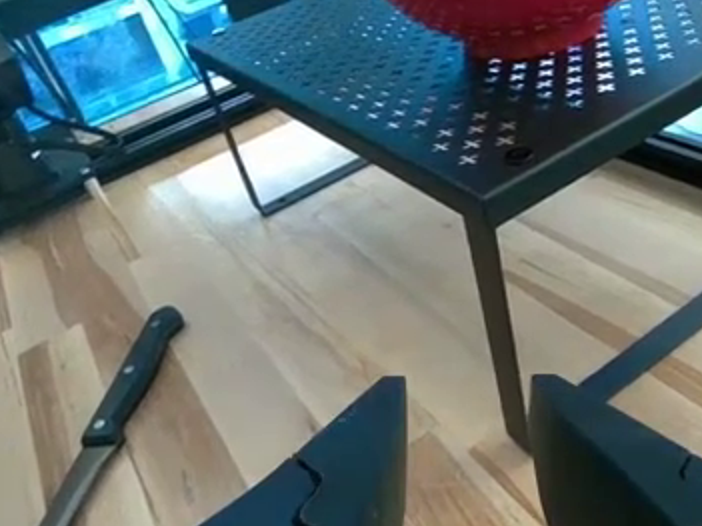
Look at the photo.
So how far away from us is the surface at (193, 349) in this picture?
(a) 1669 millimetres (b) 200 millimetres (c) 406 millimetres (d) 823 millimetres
c
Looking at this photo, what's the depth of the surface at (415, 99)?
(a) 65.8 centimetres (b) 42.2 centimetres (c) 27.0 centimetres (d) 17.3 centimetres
c
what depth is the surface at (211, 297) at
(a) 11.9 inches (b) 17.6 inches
b
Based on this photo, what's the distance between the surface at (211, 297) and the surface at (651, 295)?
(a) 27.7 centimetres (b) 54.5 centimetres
a
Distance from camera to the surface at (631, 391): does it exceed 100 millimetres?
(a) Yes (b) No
a
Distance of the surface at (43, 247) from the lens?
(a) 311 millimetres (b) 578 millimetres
b
